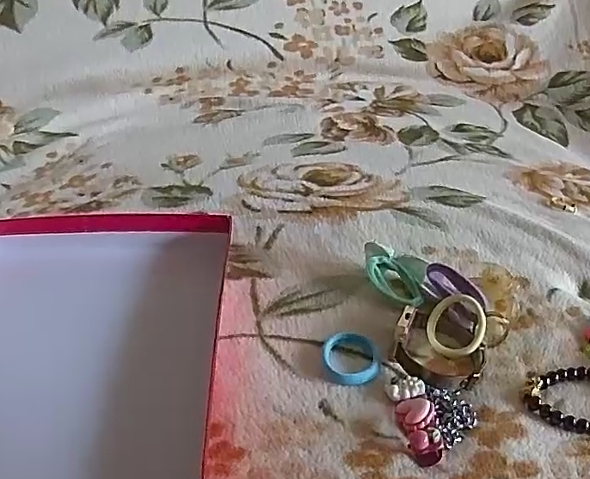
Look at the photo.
The point at [422, 270] or the red box at pixel [21, 410]: which one is farther away from the camera?

point at [422, 270]

The point at [389, 391] or the point at [235, 283]: which one is farther away from the camera?

point at [235, 283]

The point at [284, 205] or the point at [109, 58]: which one is farther away from the camera?

point at [109, 58]

Give me the range from the camera to the point at [345, 32]. [centimetres] Digits only.

71.4

